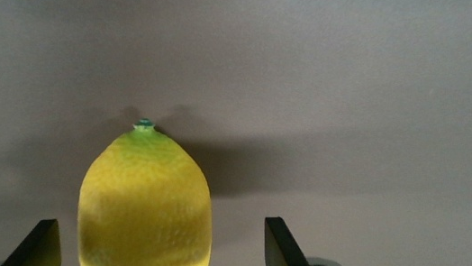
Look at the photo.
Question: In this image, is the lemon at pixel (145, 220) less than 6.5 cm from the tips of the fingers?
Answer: Yes

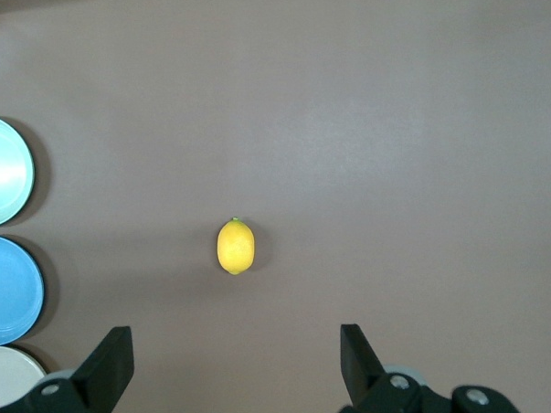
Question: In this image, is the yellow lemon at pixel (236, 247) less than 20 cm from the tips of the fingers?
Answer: No

